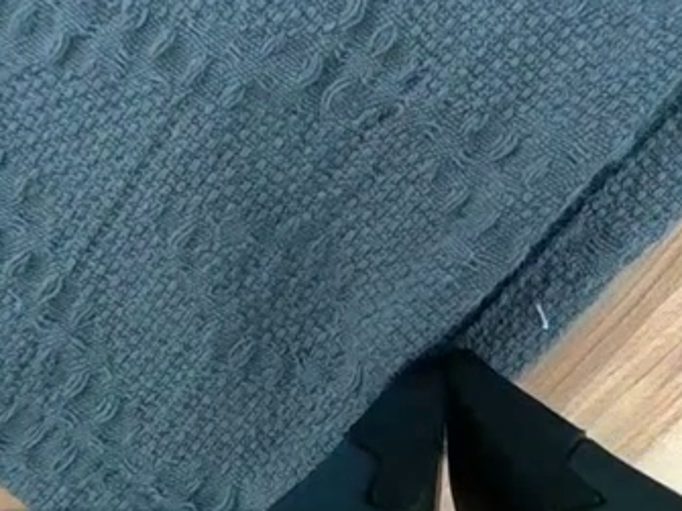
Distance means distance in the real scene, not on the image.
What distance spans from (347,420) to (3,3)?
0.258 feet

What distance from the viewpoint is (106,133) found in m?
0.098

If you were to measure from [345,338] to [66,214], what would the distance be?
0.046 meters

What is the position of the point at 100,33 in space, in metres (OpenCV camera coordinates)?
(-0.033, -0.031, 0.095)

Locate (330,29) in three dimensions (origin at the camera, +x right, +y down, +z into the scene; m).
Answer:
(-0.001, -0.031, 0.092)

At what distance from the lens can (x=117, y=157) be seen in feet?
0.324

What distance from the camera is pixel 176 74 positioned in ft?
0.312

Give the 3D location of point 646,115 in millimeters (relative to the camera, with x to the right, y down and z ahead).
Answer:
(42, -19, 89)

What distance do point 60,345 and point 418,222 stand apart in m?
0.060

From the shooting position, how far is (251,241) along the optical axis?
0.329 ft

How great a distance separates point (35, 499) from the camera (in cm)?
11.4

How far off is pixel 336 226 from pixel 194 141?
0.078ft

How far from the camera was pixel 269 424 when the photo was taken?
108mm

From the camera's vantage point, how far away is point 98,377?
4.23 inches

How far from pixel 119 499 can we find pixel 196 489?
13 millimetres

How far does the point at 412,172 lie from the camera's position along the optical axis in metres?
0.095

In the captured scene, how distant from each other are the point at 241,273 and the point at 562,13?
0.194ft

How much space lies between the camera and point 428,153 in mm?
94
